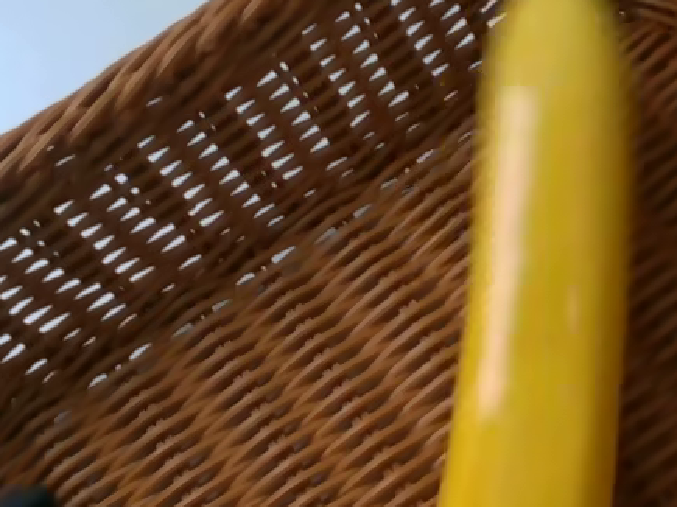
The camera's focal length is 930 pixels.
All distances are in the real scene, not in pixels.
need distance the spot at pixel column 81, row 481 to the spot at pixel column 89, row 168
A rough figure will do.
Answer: Estimated: 8 centimetres.
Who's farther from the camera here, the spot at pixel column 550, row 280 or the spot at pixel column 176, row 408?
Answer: The spot at pixel column 176, row 408 is farther.
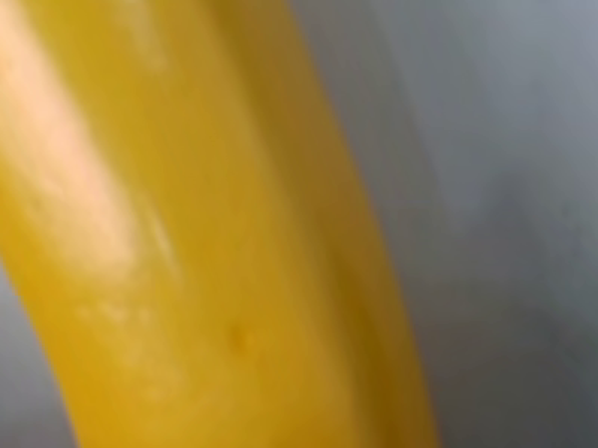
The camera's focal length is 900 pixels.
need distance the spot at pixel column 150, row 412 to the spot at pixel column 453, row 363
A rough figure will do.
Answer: Estimated: 5 centimetres.
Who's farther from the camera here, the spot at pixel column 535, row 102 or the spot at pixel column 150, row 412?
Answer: The spot at pixel column 535, row 102 is farther.
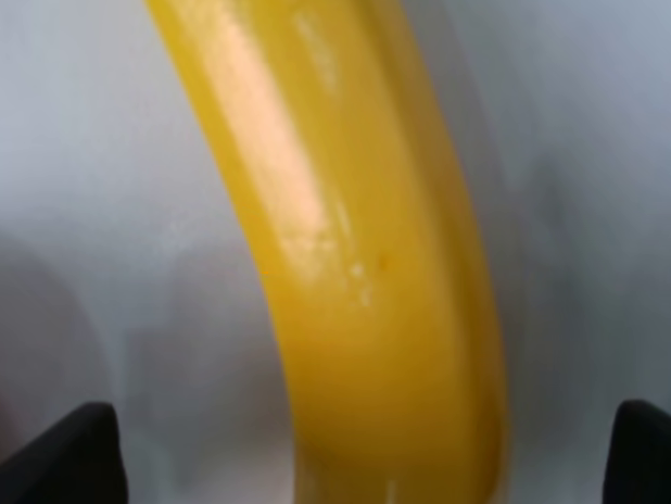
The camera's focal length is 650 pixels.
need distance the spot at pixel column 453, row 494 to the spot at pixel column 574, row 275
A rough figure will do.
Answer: Estimated: 5 centimetres.
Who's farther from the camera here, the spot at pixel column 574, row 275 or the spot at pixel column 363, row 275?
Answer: The spot at pixel column 574, row 275 is farther.
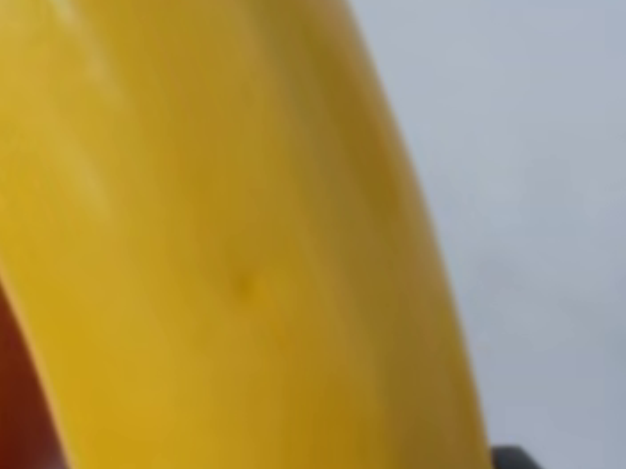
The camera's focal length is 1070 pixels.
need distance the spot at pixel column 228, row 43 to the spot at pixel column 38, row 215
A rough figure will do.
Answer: Estimated: 2 centimetres.
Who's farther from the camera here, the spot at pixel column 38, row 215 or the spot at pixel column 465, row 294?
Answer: The spot at pixel column 465, row 294 is farther.
